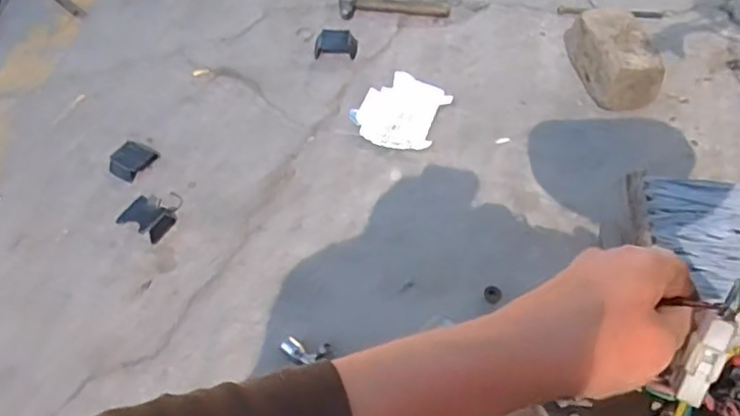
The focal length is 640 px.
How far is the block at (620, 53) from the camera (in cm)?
123.8
